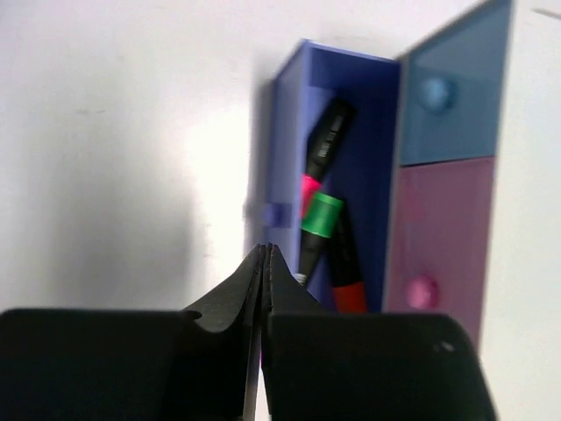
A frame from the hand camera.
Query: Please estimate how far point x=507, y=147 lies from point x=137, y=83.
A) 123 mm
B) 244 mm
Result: B
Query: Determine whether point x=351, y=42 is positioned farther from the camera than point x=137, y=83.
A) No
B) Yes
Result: B
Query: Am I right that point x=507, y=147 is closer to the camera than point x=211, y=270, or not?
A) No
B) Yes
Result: B
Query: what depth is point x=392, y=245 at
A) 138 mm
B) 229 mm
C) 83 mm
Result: B
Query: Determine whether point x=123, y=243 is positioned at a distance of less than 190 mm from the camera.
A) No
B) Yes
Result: A
